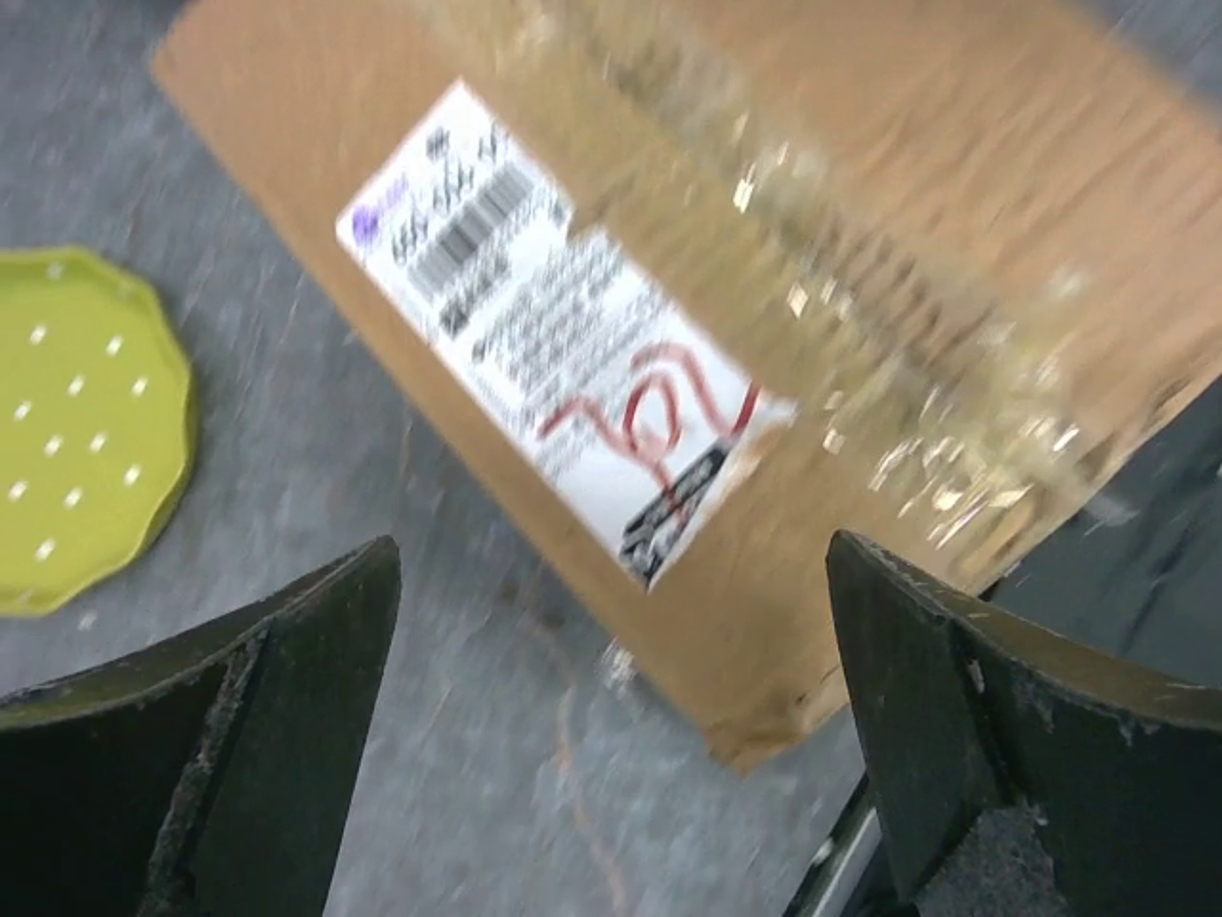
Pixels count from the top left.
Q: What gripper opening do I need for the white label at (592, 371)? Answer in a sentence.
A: To fit around the white label at (592, 371), the fingers should spread 5.1 centimetres.
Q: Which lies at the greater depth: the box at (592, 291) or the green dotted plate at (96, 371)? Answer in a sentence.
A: When the box at (592, 291) and the green dotted plate at (96, 371) are compared by camera distance, the farther is the green dotted plate.
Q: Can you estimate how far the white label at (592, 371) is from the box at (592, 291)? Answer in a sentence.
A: Between the box at (592, 291) and the white label at (592, 371), the distance is 2.0 centimetres.
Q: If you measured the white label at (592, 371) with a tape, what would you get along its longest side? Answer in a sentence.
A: Based on the photo, the length of the white label at (592, 371) is estimated at 12.3 centimetres.
